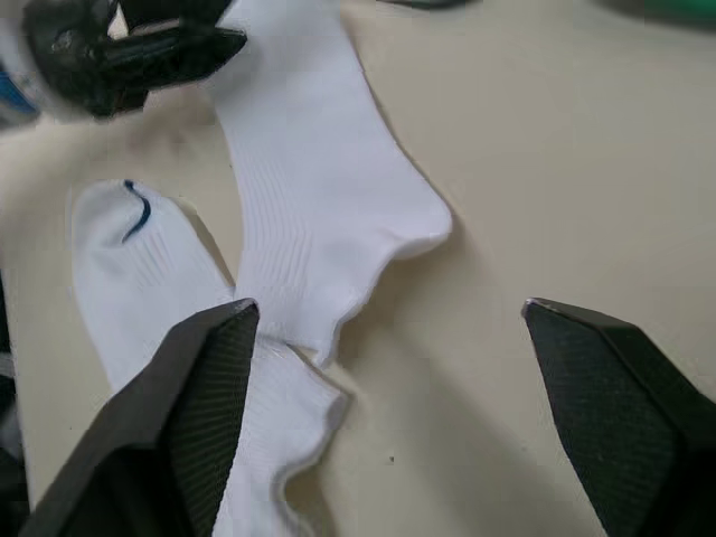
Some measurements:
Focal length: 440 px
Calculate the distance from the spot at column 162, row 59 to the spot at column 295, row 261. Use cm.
13.9
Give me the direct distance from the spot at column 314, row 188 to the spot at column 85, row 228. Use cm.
15.9
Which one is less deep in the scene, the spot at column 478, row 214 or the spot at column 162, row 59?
spot at column 478, row 214
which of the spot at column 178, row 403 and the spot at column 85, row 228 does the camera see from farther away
spot at column 85, row 228
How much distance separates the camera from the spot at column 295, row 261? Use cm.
19.0
